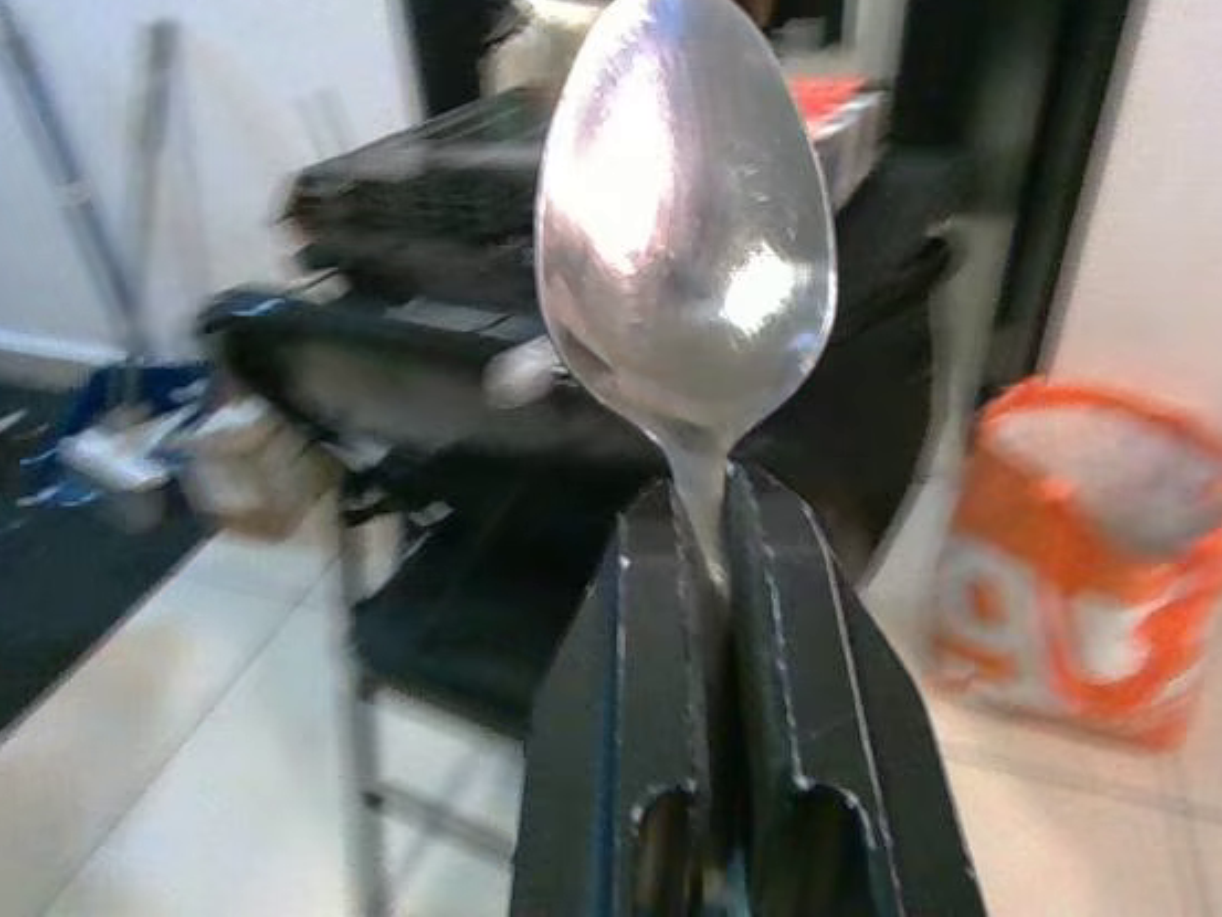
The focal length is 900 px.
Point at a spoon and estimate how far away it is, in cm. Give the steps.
Pixel: (688, 266)
Endpoints: (538, 287), (834, 287)
Apparent size = 834 - 538 = 296 px
True size: about 4.1 cm
Distance = focal length * true size / apparent size = 900 * 4.1 / 296 = 12.5 cm
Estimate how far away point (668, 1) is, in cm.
12.6
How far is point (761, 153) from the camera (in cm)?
12.3
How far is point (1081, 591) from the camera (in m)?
0.86
